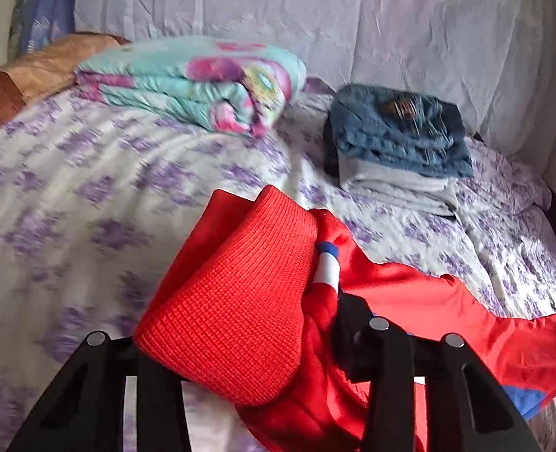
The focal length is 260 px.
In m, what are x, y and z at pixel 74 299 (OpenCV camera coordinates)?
(-0.141, 0.054, 0.136)

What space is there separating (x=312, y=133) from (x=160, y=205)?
36.6 centimetres

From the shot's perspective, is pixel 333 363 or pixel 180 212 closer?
pixel 333 363

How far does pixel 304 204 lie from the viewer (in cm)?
30.9

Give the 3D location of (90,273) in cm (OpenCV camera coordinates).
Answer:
(-14.0, 3.8, 15.6)

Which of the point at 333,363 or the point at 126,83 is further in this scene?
the point at 126,83

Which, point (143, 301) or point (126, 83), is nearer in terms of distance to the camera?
point (143, 301)

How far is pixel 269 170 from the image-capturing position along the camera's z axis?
0.329m

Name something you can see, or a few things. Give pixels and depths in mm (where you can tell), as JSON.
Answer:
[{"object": "pale draped headboard", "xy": [319, 17], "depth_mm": 544}, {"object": "red pants", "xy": [234, 305], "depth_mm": 84}, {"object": "bed", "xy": [44, 203]}, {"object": "rolled floral blanket", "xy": [192, 80], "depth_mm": 353}]

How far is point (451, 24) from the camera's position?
17.57 inches

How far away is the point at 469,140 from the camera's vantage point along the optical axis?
0.595 meters

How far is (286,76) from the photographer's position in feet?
1.499

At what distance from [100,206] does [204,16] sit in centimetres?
69.6

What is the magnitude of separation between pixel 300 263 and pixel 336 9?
747mm

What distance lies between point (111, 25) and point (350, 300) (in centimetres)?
100.3

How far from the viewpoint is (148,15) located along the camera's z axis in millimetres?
543

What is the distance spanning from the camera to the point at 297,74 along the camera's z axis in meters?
0.549

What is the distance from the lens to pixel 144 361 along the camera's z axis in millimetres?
62
